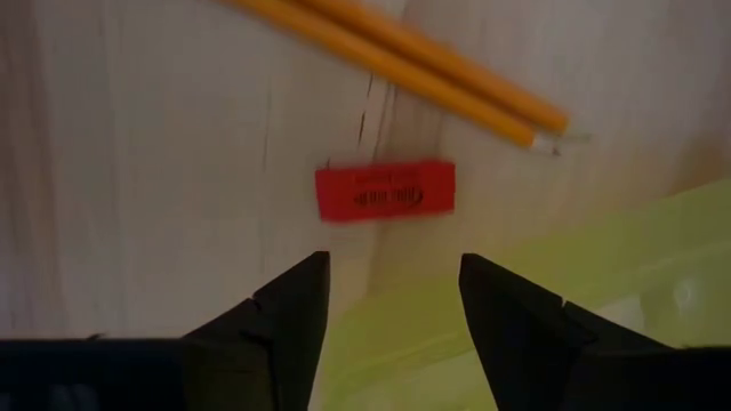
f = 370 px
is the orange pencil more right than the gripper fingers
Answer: Yep.
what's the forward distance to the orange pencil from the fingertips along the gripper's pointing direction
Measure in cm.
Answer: 4 centimetres.
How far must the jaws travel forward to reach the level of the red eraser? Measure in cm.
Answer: 4 centimetres.
